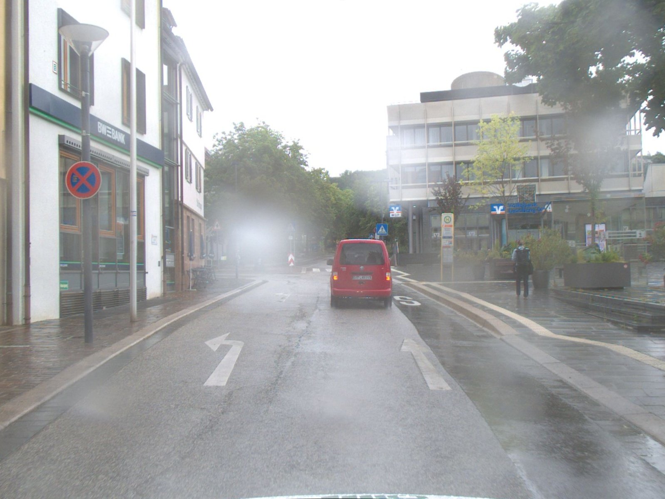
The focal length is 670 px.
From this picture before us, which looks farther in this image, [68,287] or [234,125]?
[234,125]

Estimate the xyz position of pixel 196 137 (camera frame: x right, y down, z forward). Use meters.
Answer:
(-6.25, -4.89, 30.86)

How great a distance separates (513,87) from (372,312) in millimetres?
8115

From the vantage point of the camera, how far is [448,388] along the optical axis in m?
7.56

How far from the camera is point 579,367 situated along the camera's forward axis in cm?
897

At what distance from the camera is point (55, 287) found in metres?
15.0

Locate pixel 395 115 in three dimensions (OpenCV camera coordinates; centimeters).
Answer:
(595, -1204, 6333)

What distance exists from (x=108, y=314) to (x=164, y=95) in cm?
877

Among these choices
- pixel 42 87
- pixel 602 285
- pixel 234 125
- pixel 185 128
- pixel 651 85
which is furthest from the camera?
pixel 234 125

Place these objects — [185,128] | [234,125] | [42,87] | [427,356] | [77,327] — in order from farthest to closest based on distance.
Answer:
[234,125] → [185,128] → [42,87] → [77,327] → [427,356]

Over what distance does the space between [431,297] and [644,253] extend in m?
9.84

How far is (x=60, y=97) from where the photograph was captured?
50.9 ft

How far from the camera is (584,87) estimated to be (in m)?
10.3

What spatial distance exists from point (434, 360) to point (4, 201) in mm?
9085

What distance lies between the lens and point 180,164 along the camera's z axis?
2629cm

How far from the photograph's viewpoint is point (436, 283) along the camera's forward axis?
90.3 feet

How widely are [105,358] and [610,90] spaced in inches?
329

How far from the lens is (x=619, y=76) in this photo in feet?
34.0

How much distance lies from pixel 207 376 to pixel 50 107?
9.09m

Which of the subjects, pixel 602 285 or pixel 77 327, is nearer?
pixel 77 327

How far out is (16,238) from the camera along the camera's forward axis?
13706 mm

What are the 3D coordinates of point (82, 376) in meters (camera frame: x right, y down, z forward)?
(-2.98, 1.44, 8.05)

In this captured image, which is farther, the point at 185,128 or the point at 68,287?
the point at 185,128
